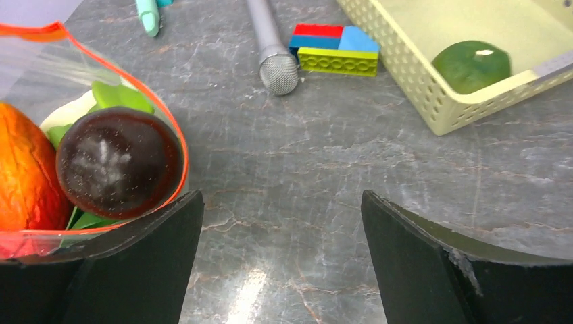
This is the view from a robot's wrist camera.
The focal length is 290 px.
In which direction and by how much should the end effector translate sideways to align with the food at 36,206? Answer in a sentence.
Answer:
Laterally, the food at 36,206 lies away from the gripper tips by 15.4 cm to the left.
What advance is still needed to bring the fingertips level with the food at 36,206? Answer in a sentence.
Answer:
The forward offset of the food at 36,206 from the gripper's fingertips along the gripper's axis is 1.2 cm.
